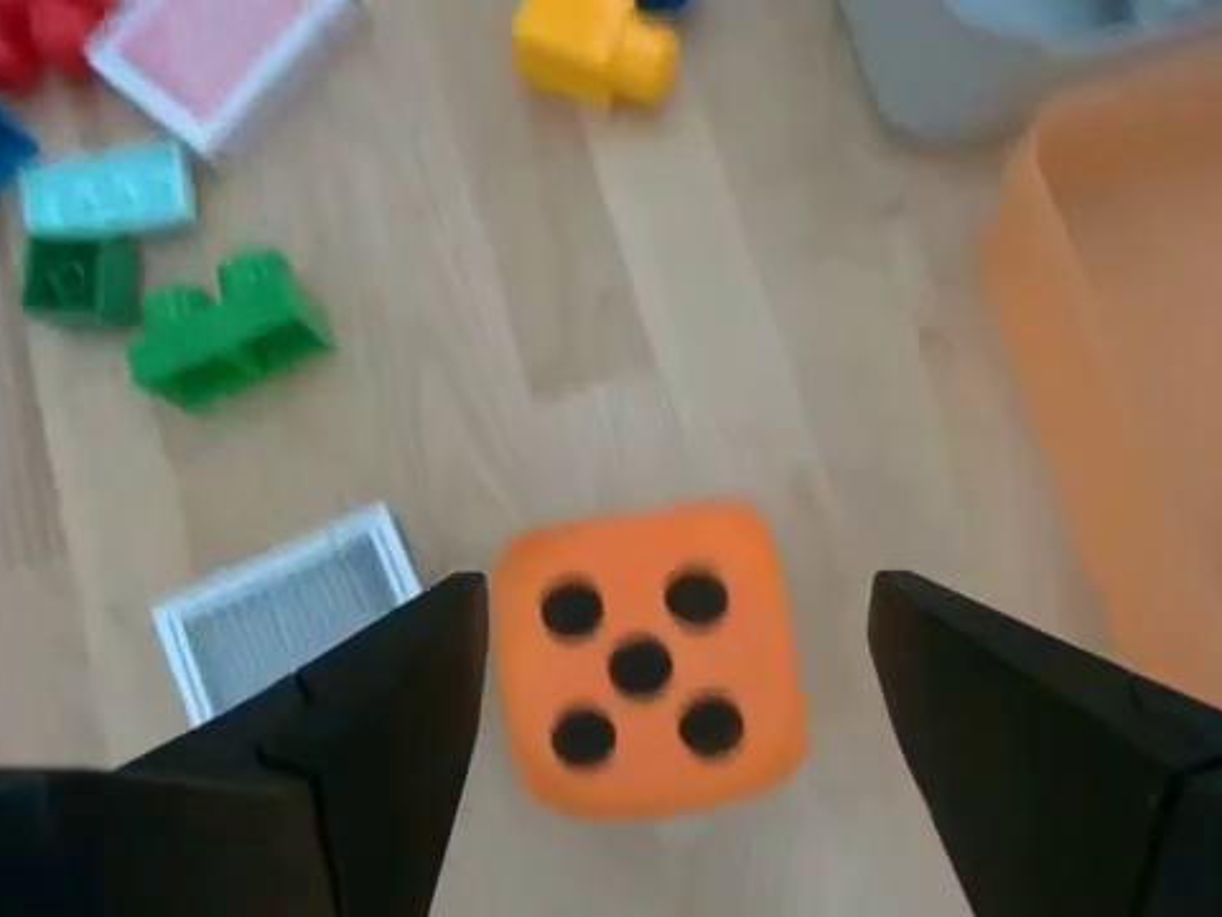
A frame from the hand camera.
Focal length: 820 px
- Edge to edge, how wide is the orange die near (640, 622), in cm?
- About 7.5 cm.
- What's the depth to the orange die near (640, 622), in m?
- About 0.212 m.
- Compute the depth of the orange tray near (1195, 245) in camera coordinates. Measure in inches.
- About 11.6 in.
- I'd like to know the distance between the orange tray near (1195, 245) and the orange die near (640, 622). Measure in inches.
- About 9.9 in.
